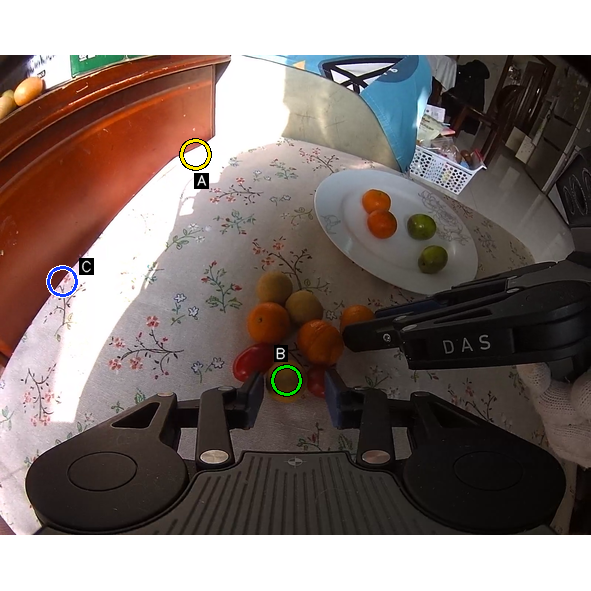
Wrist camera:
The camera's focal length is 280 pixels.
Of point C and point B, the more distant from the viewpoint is point C.
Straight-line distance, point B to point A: 33.9 cm.
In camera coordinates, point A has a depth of 32.7 cm.
